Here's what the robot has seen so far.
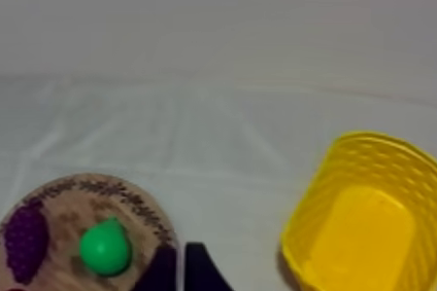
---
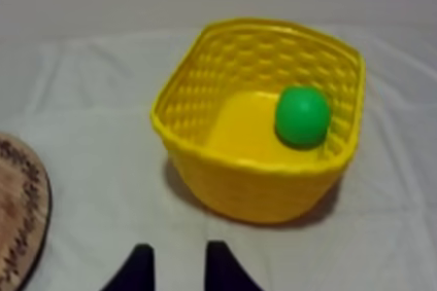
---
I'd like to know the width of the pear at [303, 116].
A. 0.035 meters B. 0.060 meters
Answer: B.
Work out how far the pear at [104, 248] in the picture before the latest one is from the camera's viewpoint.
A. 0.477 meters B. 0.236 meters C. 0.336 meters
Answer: A.
